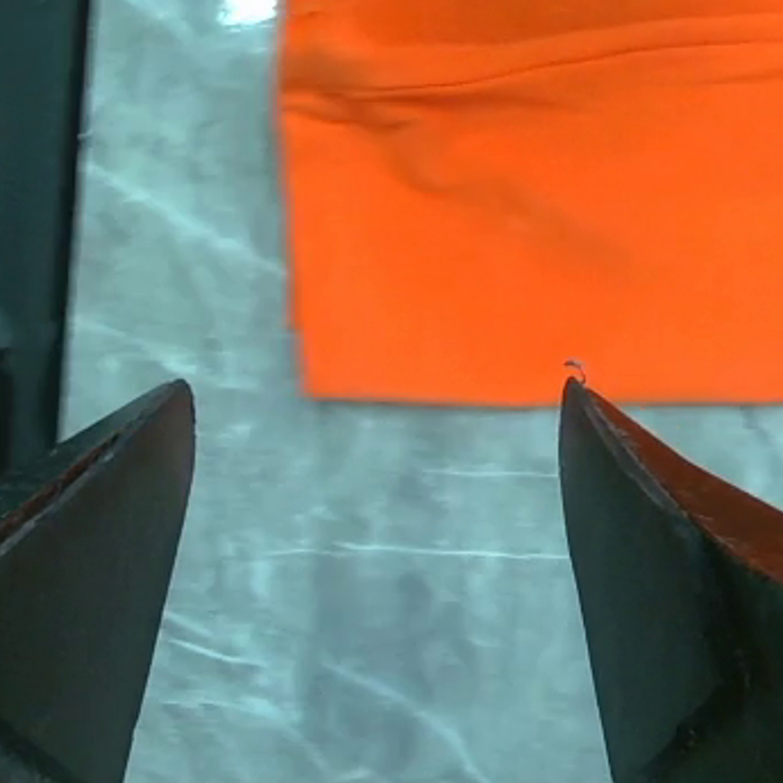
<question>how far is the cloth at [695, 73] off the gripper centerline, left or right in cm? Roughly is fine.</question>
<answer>8 centimeters right.</answer>
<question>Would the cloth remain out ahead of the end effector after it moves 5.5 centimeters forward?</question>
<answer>Yes.</answer>
